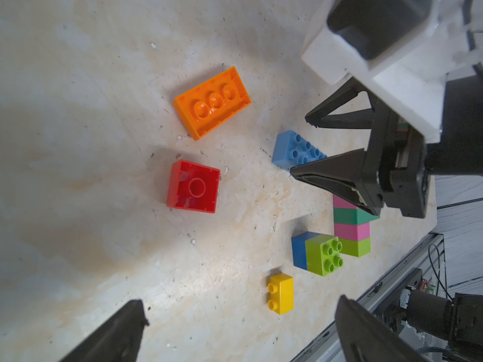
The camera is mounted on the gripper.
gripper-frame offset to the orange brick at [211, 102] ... 0.02 meters left, 0.07 meters up, 0.12 meters forward
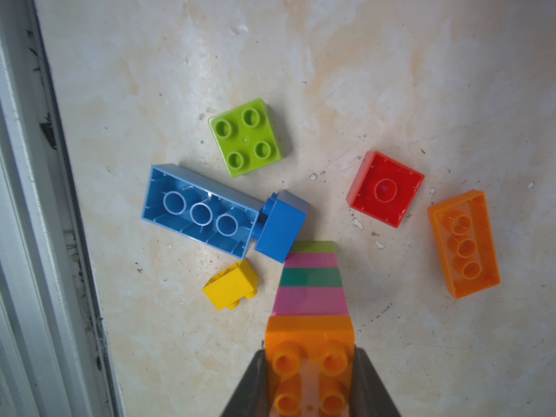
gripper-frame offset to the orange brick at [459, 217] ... 0.09 meters right, 0.02 meters up, 0.08 meters forward
